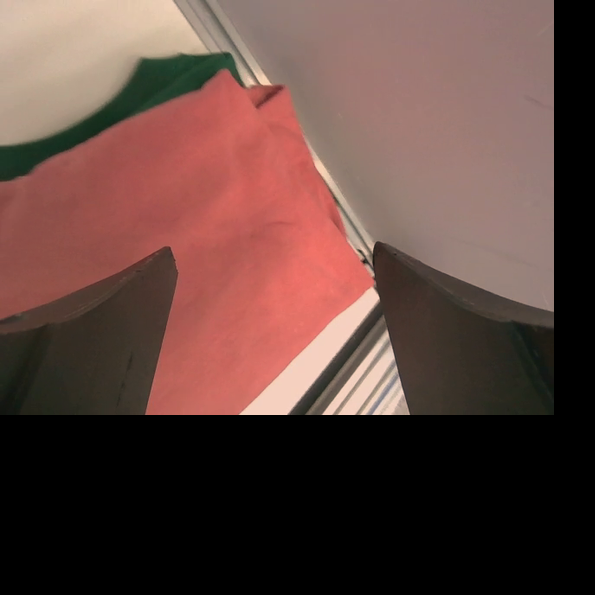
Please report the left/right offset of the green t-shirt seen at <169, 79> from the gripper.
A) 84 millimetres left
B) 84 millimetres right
A) 84 millimetres left
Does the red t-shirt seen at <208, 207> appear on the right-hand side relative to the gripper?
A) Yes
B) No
B) No
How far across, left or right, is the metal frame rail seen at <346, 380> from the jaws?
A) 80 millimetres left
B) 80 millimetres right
B) 80 millimetres right
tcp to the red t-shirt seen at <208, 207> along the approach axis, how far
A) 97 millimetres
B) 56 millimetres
A) 97 millimetres
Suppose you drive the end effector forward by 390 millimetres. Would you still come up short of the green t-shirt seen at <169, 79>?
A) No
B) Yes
A) No
